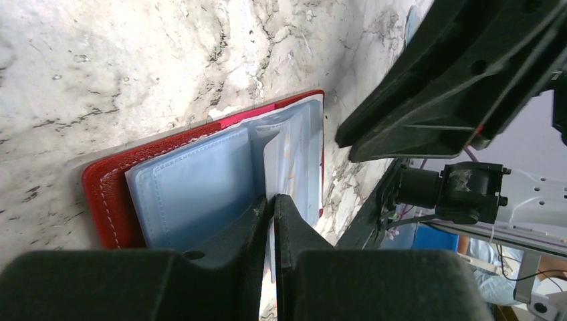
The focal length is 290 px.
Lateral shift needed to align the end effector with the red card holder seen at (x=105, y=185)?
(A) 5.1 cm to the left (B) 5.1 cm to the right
A
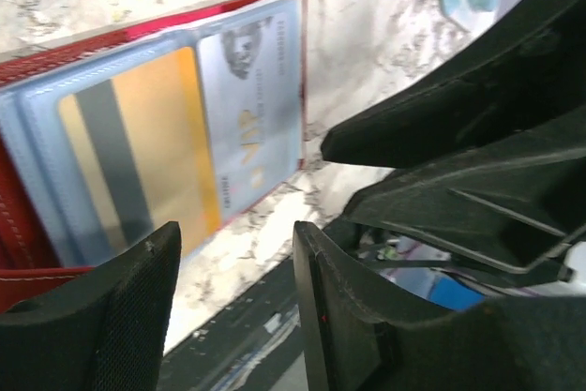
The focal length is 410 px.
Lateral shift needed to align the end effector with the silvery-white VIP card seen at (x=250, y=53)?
0.6 cm to the right
